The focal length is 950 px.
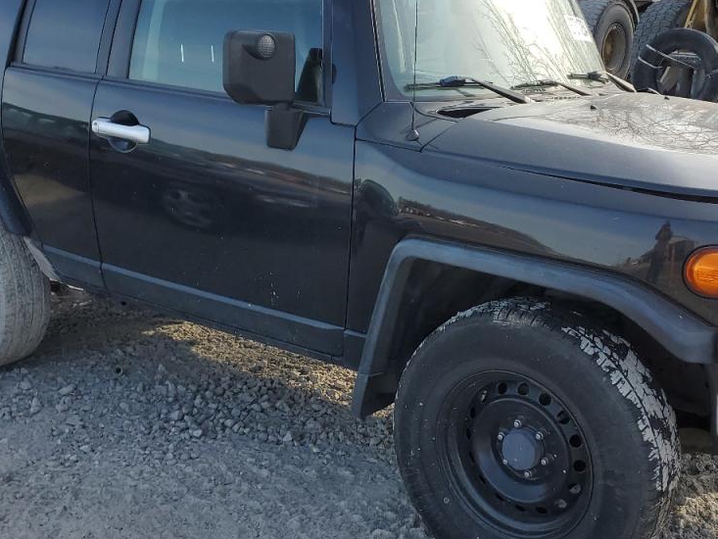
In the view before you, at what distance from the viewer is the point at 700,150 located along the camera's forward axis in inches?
110

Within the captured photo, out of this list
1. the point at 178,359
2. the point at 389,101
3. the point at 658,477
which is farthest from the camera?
the point at 178,359

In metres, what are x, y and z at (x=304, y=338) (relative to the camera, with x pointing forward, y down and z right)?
(3.35, 0.24, -0.19)

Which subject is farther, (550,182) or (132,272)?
(132,272)

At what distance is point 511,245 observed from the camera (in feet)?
8.94

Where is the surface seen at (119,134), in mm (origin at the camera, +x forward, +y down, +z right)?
(3555, -503, -892)

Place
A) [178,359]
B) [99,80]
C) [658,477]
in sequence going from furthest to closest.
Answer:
[178,359] > [99,80] > [658,477]

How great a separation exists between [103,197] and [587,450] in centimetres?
210

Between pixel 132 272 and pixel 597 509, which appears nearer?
pixel 597 509

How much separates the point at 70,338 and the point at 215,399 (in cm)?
108

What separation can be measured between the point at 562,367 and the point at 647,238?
428 mm

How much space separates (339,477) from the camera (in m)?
3.59

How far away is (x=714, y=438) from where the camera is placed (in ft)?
8.71

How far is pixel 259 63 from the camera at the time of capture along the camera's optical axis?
2913mm

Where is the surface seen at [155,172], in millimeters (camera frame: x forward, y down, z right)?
(3521, -358, -750)

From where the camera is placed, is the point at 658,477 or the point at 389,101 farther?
the point at 389,101

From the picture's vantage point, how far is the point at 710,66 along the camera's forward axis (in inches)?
306

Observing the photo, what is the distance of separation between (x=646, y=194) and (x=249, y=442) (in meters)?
2.01

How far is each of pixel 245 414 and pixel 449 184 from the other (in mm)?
1699

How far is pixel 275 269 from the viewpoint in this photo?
10.9 feet

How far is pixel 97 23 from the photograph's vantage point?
3.74 meters

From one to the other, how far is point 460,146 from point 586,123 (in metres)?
0.45

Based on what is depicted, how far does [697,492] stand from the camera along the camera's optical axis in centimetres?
345
